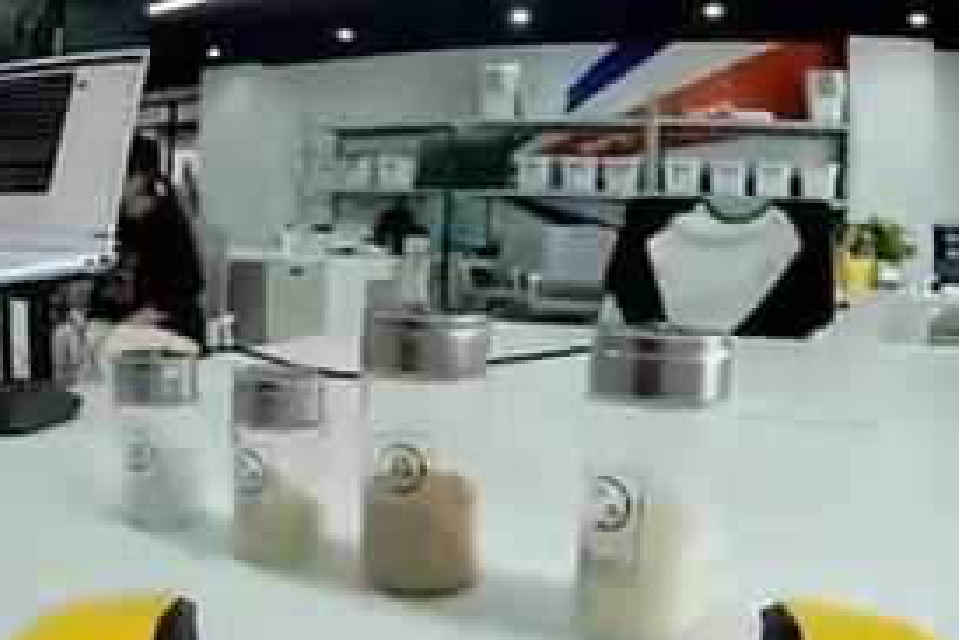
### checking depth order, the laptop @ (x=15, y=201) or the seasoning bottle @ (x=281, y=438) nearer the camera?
The seasoning bottle.

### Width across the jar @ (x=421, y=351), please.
4.8 cm.

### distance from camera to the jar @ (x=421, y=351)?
29.5 cm.

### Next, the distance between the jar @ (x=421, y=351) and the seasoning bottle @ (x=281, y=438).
8.2 cm.

